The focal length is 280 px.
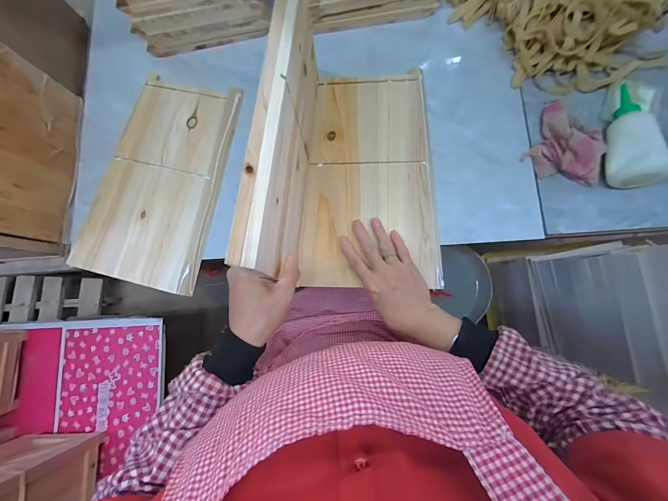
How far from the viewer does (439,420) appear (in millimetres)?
189

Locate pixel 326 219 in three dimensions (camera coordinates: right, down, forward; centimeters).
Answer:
(-1.1, -5.0, 45.4)

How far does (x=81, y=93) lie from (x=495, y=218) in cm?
80.3

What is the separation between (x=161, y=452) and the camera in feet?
0.884

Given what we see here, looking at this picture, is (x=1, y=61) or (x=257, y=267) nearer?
(x=257, y=267)

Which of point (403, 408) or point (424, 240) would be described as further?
point (424, 240)

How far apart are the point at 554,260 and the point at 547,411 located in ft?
1.124

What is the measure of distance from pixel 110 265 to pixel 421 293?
502mm

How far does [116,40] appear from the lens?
559mm

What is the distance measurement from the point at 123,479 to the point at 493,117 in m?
0.670

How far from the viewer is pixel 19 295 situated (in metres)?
1.167

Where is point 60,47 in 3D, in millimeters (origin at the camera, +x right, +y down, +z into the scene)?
(-514, -382, 532)

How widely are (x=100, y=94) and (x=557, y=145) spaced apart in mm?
815

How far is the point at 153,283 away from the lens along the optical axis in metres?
0.462

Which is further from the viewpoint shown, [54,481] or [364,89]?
[54,481]

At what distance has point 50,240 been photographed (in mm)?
492

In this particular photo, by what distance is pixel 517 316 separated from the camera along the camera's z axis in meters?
0.659

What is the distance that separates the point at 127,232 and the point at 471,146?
60.5 centimetres

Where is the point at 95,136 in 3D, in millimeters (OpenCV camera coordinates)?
(-452, -216, 537)

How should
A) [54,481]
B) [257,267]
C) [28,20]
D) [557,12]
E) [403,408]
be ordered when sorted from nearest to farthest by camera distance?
[403,408], [257,267], [557,12], [28,20], [54,481]

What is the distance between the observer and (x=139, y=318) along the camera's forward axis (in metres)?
0.783

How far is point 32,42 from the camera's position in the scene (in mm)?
493

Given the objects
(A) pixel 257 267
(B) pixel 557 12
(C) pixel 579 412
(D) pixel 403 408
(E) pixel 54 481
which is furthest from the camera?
(E) pixel 54 481
